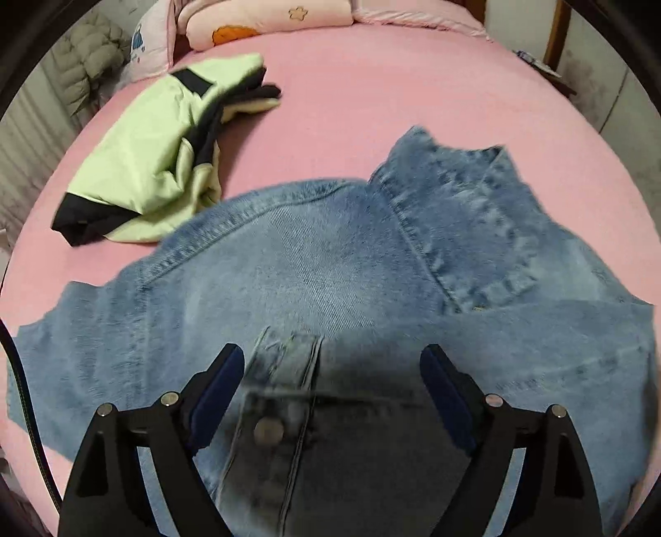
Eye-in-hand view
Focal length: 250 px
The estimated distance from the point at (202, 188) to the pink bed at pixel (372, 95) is 25.2 centimeters.
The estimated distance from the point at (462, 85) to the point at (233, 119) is 38.1 centimeters.
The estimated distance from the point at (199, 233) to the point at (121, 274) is 10.0 centimeters.
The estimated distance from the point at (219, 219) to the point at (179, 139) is 8.5 centimeters.
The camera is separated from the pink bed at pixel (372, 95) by 27.1 centimeters.
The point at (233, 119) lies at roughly 25.9 centimeters from the camera.
